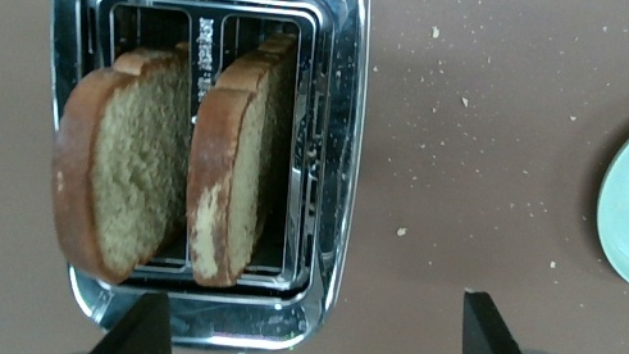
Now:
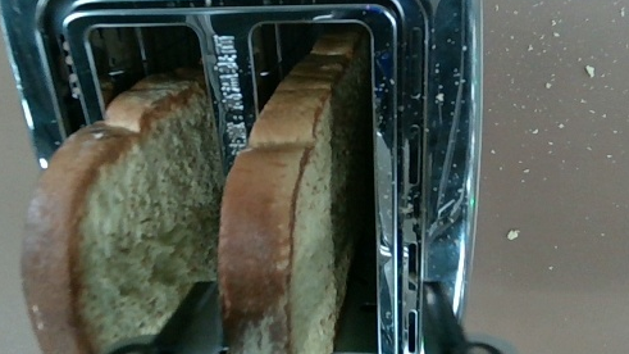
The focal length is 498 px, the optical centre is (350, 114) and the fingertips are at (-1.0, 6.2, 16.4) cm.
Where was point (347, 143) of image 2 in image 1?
[276, 114]
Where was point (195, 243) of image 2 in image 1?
[159, 168]
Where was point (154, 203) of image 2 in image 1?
[140, 127]
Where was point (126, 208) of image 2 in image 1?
[124, 122]
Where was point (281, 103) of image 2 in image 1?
[237, 68]
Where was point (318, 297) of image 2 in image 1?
[246, 206]
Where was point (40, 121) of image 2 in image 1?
[65, 64]
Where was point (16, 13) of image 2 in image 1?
out of view
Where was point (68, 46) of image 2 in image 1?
[97, 15]
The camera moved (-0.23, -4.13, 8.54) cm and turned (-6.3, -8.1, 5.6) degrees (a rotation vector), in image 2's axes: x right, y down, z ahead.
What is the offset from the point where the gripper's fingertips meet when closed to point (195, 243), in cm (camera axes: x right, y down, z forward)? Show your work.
In image 1: (159, 168)
Lens distortion: small
With the camera's turn undone = (159, 168) rotated by (6.3, 8.1, -5.6) degrees = (240, 126)
Disparity in y = 126 - 243 = -117 px
Pixels from centre = 126 - 114 = 12 px
Depth = (focal length * move down - pixels from centre * move ahead) / disparity = (498 * (-4.13) - 12 * 8.54) / (-117) = (-2056.74 - 102.48) / (-117) = -2159.22 / (-117) = 18.5 cm
Right of the camera = (x - centre x) * depth / focal length = (195 - 350) * 18.5 / 498 = -5.8 cm
Down from the camera = (y - centre y) * depth / focal length = (243 - 114) * 18.5 / 498 = 4.8 cm
From the fingertips = (right, down, depth) - fingertips = (-5.8, 4.8, 18.5) - (-1.0, 6.2, 16.4) = (-4.8, -1.4, 2.1) cm
Between the fingers? no
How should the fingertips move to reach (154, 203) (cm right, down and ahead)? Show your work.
In image 1: (140, 127)
Lens distortion: small
With the camera's turn undone = (140, 127) rotated by (6.3, 8.1, -5.6) degrees = (218, 89)
Disparity in y = 89 - 203 = -114 px
Pixels from centre = 89 - 114 = -25 px
Depth = (focal length * move down - pixels from centre * move ahead) / disparity = (498 * (-4.13) - (-25) * 8.54) / (-114) = (-2056.74 - (-213.5)) / (-114) = -1843.24 / (-114) = 16.2 cm
Right of the camera = (x - centre x) * depth / focal length = (154 - 350) * 16.2 / 498 = -6.4 cm
Down from the camera = (y - centre y) * depth / focal length = (203 - 114) * 16.2 / 498 = 2.9 cm
From the fingertips = (right, down, depth) - fingertips = (-6.4, 2.9, 16.2) - (-1.0, 6.2, 16.4) = (-5.4, -3.3, -0.2) cm
Between the fingers? no
